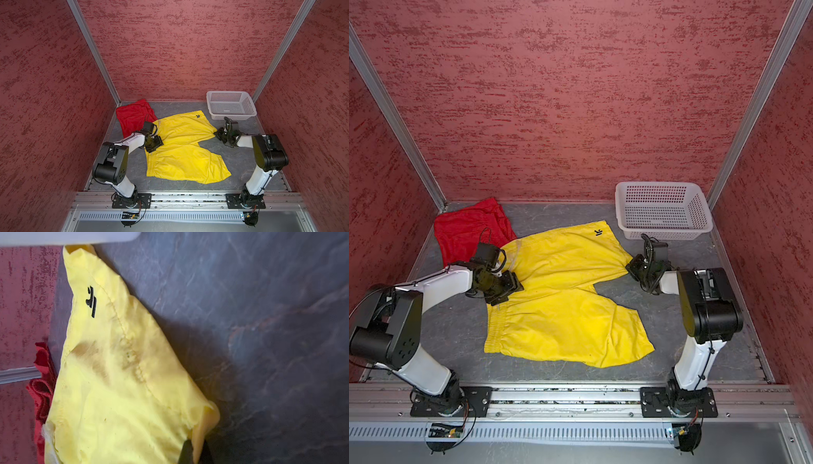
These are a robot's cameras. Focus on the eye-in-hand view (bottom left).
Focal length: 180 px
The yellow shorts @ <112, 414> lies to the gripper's left.
